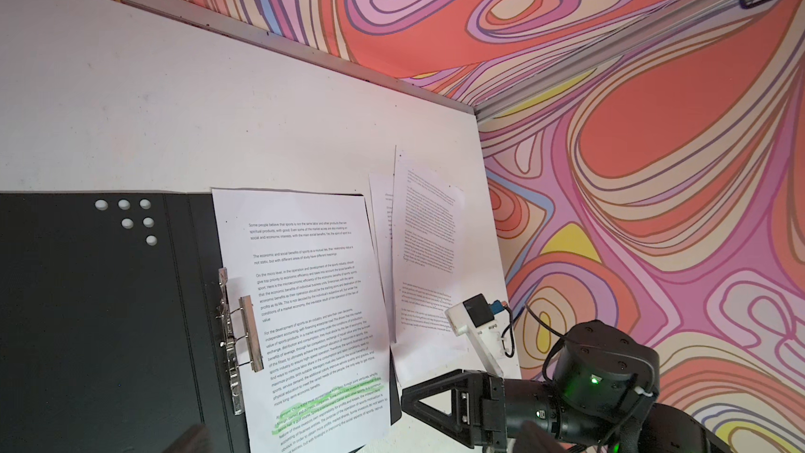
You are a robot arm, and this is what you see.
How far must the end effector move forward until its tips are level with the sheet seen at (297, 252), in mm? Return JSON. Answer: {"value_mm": 279}
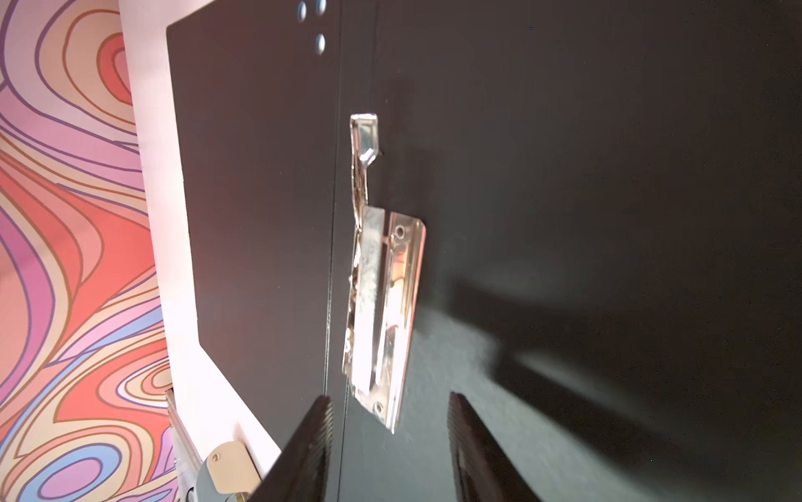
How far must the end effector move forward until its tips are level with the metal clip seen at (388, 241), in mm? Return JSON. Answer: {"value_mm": 49}
